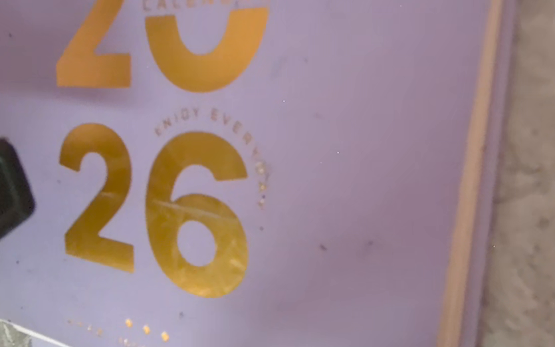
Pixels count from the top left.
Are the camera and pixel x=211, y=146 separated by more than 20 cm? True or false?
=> False
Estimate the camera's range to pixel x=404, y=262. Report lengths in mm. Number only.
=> 85
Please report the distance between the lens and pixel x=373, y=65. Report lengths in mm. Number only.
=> 88
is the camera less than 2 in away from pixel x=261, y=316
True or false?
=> False
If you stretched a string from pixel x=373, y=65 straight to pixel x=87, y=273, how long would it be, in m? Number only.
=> 0.10
